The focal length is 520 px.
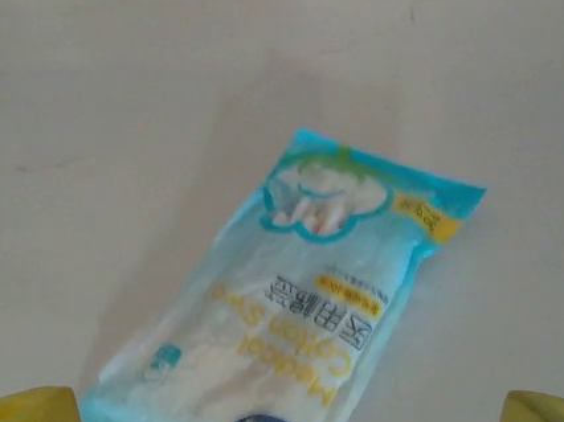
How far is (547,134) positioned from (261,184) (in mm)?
145

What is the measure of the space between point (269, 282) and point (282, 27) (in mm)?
210

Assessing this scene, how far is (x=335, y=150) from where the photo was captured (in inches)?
9.84

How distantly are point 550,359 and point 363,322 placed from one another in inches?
2.71

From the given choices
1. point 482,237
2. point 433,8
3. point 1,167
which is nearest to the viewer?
point 482,237

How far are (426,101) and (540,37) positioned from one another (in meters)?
0.090

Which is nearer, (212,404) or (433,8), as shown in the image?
(212,404)

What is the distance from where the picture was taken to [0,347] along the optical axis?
21.5cm

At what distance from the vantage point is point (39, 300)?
0.748 ft

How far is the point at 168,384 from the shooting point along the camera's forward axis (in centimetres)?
18.7

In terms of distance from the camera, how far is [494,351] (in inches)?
7.46

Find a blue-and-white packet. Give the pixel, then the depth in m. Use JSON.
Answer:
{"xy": [299, 335], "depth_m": 0.187}

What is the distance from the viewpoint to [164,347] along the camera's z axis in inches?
7.81

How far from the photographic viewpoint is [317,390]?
0.175m

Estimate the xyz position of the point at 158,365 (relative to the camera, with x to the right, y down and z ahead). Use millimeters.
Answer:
(-46, 58, 193)

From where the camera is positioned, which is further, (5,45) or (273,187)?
(5,45)

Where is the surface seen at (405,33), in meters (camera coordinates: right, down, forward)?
(0.078, -0.111, 0.329)

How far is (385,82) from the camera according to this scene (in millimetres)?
300
